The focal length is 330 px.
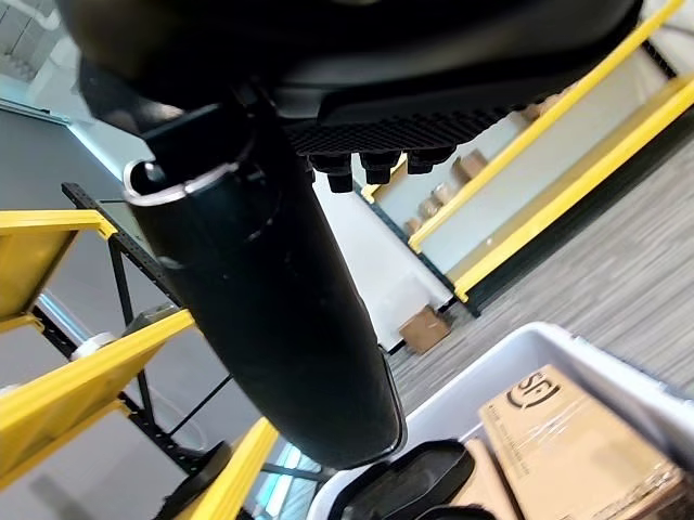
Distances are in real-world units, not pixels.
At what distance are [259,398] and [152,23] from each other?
0.065 m

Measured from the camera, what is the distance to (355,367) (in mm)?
69

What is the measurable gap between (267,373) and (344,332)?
1.7 centimetres

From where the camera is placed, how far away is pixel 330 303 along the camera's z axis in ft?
0.201

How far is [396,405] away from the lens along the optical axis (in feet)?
0.273

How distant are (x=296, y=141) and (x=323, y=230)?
0.023 meters

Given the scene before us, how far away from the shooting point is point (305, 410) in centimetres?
7.1

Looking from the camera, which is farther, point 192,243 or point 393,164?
point 393,164

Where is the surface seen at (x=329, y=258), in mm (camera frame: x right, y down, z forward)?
(-3, -2, 61)

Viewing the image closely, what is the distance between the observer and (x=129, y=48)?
43 mm

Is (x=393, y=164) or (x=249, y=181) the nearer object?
(x=249, y=181)

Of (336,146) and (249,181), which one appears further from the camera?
(336,146)

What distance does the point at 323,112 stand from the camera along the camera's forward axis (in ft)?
0.187

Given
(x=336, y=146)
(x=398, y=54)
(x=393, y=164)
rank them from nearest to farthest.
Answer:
(x=398, y=54)
(x=336, y=146)
(x=393, y=164)

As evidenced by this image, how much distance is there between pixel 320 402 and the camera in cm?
7.0

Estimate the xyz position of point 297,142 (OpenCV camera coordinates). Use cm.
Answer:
(-1.0, -2.8, 7.1)

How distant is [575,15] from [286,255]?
5.5 cm

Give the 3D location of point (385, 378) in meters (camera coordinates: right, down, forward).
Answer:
(0.009, 0.026, 0.077)

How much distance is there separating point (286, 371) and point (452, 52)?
0.061m

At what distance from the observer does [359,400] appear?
0.238ft

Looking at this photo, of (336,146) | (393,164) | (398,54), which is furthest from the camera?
(393,164)

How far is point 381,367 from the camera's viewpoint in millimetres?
75

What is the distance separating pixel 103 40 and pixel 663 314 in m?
1.338
